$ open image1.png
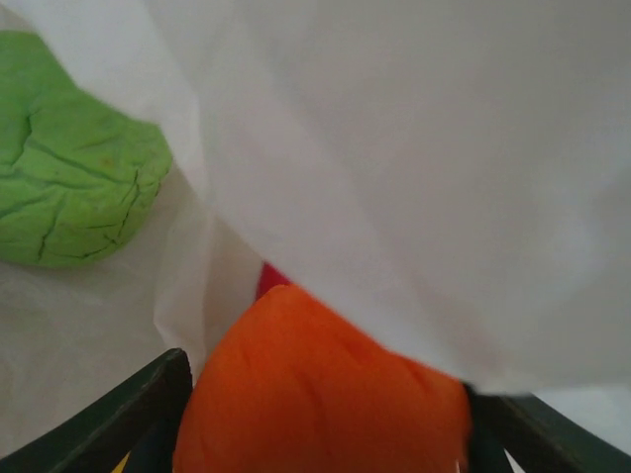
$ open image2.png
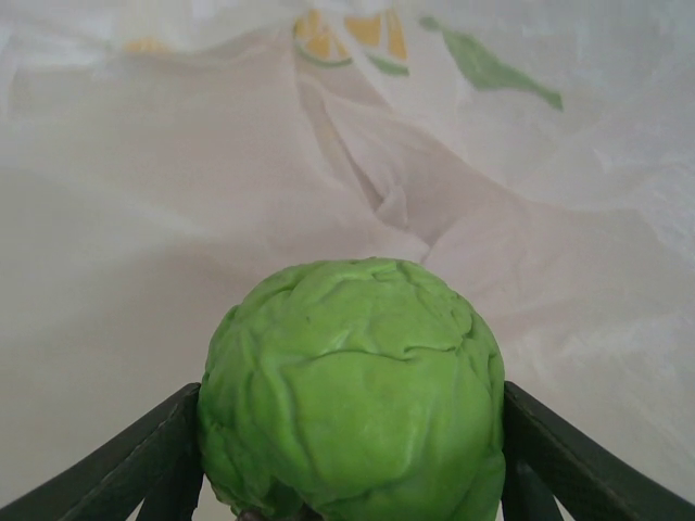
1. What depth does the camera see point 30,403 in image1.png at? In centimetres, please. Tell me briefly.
Depth: 12.5 cm.
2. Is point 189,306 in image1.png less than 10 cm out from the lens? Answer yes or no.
No
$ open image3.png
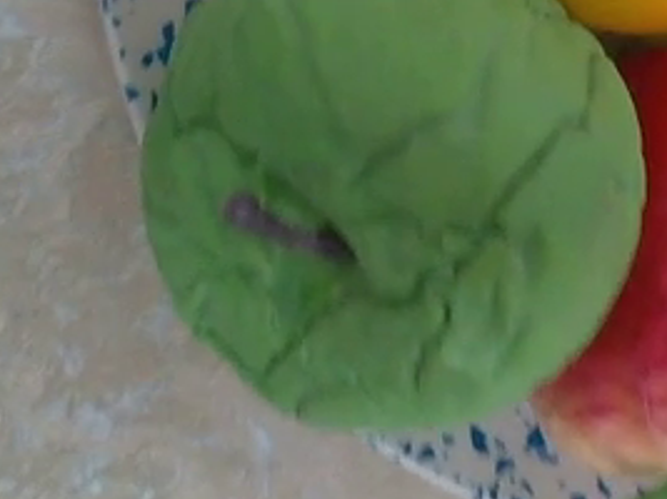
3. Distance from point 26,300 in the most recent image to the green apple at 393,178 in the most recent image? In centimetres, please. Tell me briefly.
roughly 8.7 cm
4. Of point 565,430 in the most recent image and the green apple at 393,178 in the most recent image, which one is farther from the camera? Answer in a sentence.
That would be point 565,430 in the most recent image.
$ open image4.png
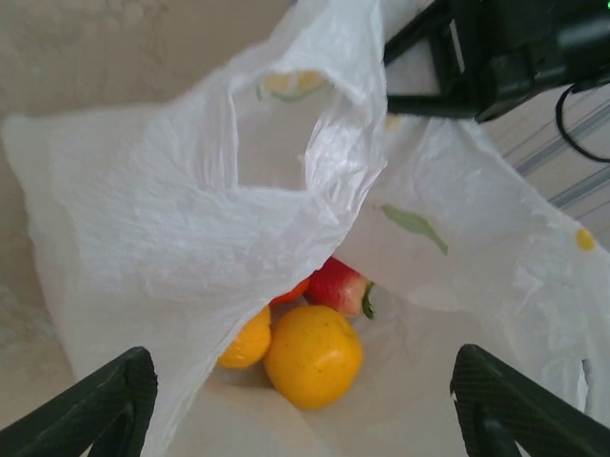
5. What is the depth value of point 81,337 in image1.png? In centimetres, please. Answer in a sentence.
Point 81,337 in image1.png sits about 13.7 cm away.
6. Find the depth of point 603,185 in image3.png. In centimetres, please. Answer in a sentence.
It's about 11.6 cm away.
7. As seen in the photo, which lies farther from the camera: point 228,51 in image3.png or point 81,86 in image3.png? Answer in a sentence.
It would be point 81,86 in image3.png.
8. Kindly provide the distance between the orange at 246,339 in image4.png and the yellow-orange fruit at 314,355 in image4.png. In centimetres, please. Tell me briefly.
Around 5.1 cm, point to point.
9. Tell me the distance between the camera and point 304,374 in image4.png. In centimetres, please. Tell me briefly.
28.7 cm or so.
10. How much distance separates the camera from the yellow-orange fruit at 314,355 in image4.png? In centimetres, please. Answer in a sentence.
The depth is 28.9 cm.
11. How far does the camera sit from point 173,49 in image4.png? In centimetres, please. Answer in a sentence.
The depth is 49.0 cm.
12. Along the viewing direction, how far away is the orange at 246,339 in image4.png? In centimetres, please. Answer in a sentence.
It's about 28.5 cm away.
